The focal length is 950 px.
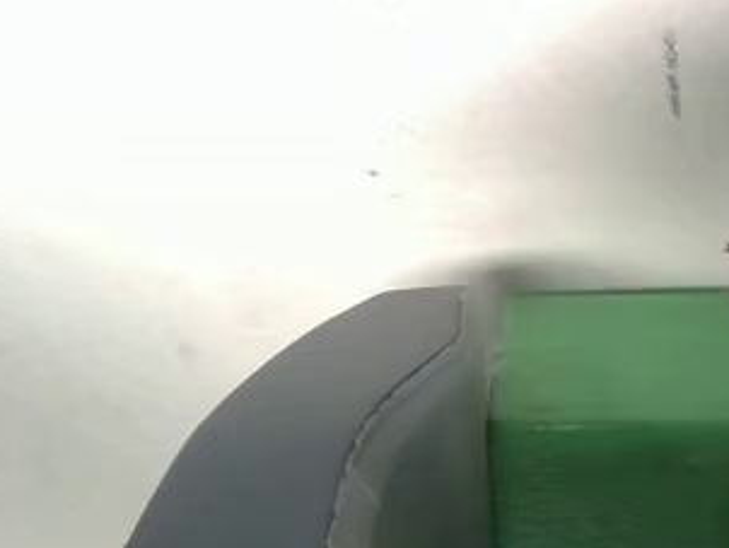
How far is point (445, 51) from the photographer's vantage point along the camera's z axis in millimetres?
154

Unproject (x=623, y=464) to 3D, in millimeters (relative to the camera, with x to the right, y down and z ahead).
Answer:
(33, 24, 117)

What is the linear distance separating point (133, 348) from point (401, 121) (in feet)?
0.24

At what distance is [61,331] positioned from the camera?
194mm

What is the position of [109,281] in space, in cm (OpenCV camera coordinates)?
(-4.8, 0.2, 18.6)

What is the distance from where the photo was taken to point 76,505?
214 mm

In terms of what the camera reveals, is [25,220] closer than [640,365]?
No

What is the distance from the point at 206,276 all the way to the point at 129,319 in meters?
0.02

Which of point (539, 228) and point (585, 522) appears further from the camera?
point (539, 228)

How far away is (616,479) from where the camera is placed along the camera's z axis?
0.12 m

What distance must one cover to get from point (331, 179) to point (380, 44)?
0.081 ft

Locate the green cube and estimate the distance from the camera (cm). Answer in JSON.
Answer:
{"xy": [623, 488], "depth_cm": 11.8}

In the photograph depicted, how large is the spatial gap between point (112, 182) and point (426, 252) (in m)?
0.06

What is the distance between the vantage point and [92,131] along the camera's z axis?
0.17 m

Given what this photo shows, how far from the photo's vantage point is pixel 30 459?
21.1 centimetres

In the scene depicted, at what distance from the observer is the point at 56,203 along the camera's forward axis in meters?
0.18

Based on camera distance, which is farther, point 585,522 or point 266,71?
point 266,71

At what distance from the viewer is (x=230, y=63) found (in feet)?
0.53
